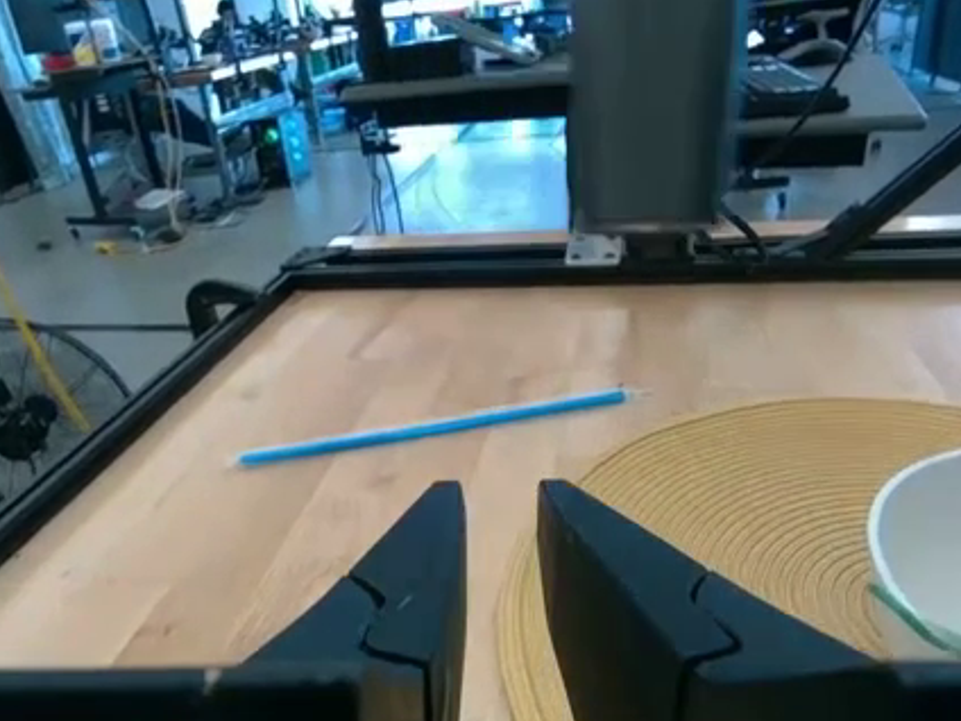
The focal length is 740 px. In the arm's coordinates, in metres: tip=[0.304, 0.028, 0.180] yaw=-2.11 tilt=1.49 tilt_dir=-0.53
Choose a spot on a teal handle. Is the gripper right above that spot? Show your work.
Teal handle: pixel (937, 638)
Spot straight below the gripper: below the picture
Offset right in the picture ≈ 0.128 m
Offset up in the picture ≈ 0.069 m
Picture right, in the arm's axes = (cos(yaw), sin(yaw)) = (cos(-2.11), sin(-2.11)) = (-0.513, -0.858)
Picture up, in the arm's axes = (-sin(yaw), cos(yaw)) = (0.858, -0.513)
Move = offset right · picture right + offset up · picture up = 0.128 · (-0.513, -0.858) + 0.069 · (0.858, -0.513) = (-0.006, -0.145) m
Goal = tip + move = (0.304, 0.028) + (-0.006, -0.145) = (0.298, -0.117) m
Distance to move = √((-0.006)² + (-0.145)²) = 0.145 m
Lined up (within 0.02 m)? 0.145 ≥ 0.02, so no
